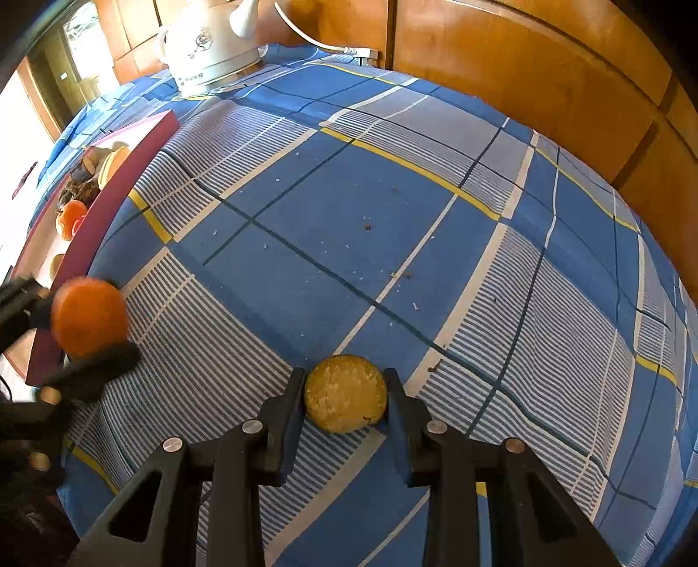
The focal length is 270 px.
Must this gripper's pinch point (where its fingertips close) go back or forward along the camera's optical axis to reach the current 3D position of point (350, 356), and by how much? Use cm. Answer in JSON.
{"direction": "back", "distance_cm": 2.0}

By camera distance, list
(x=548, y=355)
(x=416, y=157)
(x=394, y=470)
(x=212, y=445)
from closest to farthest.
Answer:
1. (x=212, y=445)
2. (x=394, y=470)
3. (x=548, y=355)
4. (x=416, y=157)

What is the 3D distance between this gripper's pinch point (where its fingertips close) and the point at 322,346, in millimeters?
20

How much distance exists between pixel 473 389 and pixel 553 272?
0.108 meters

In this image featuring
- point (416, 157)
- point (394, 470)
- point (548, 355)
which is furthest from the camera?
point (416, 157)

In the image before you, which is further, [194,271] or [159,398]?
[194,271]

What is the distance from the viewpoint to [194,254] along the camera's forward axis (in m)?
0.150

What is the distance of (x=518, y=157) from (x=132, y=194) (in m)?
0.348

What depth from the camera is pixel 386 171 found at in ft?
0.585

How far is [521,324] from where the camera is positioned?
0.132 m

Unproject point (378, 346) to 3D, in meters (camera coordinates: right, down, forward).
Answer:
(0.017, 0.021, 0.130)

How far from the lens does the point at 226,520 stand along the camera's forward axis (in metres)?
0.041

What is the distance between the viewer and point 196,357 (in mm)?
125

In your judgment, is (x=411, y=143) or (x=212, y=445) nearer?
(x=212, y=445)

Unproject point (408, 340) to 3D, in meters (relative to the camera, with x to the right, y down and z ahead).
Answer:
(0.033, 0.018, 0.131)

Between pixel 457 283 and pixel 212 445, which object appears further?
pixel 457 283

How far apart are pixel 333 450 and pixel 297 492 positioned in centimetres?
2.7

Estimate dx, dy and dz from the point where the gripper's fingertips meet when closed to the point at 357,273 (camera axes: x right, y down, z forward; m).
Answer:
(0.006, -0.053, 0.017)

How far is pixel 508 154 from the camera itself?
0.635 feet

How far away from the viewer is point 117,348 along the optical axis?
80 mm

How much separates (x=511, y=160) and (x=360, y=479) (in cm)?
27.7

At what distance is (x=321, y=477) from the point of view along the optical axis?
104 millimetres

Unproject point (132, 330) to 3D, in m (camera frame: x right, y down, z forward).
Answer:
(-0.131, 0.016, 0.128)

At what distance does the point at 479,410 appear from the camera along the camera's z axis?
4.49 inches

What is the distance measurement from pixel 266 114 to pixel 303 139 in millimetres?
68

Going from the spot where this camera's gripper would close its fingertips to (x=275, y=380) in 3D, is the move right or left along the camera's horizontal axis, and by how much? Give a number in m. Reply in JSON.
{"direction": "left", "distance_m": 0.034}

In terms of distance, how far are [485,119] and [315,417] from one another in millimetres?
332
